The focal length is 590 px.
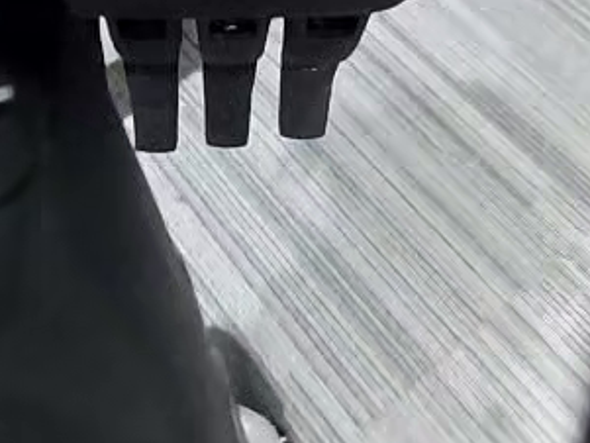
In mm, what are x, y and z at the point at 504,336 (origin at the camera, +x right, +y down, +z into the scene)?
(182, 100, 606)

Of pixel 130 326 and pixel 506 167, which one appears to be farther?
pixel 506 167

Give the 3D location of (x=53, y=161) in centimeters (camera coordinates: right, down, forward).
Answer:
(-3.3, -0.8, 7.6)

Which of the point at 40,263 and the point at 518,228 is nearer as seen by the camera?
the point at 40,263

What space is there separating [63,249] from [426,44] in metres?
0.634

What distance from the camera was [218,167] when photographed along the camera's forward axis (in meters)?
0.619

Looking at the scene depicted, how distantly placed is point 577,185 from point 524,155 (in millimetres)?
52

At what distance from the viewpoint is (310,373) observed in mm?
586

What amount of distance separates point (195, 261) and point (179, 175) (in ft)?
0.304

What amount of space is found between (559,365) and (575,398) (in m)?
0.029

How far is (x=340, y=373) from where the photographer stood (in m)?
0.588

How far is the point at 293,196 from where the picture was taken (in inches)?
24.32

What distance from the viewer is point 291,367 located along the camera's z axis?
58.6 cm

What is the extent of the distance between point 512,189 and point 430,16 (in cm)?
20.1

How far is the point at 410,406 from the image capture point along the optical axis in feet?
1.930

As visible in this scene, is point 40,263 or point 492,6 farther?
point 492,6

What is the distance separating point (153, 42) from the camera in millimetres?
146

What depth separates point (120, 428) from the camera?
0.363ft

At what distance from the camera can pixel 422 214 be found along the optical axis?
2.040 ft

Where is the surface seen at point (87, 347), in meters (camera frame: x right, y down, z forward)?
(-0.034, 0.021, 0.095)

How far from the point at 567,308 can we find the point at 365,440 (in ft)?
0.716
